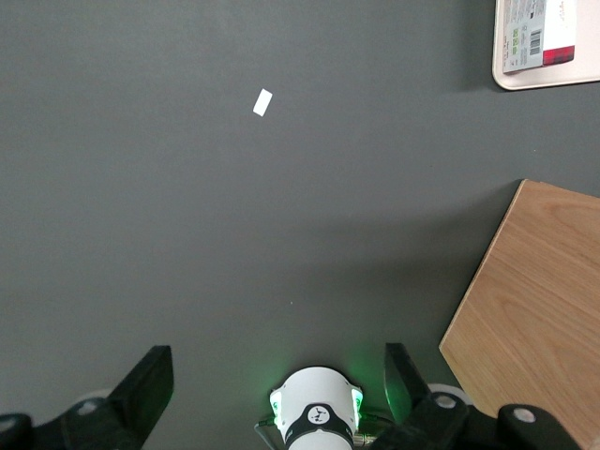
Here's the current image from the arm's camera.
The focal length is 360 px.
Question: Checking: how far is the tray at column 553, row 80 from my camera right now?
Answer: 554 mm

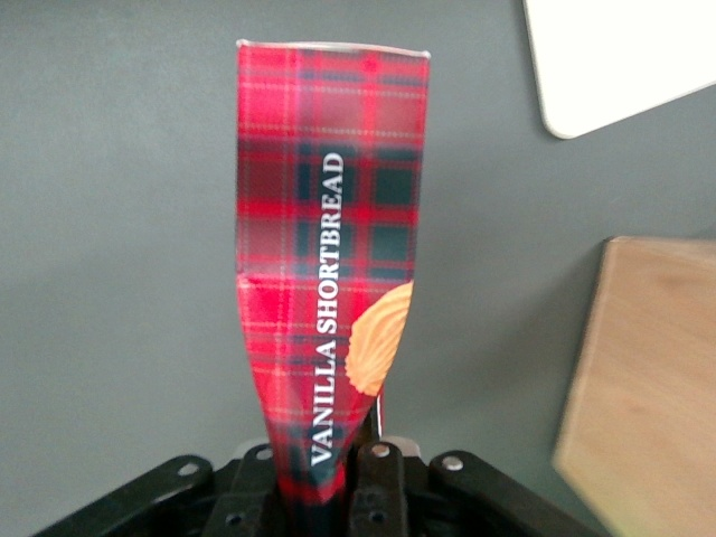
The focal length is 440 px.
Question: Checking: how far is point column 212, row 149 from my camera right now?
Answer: 427 mm

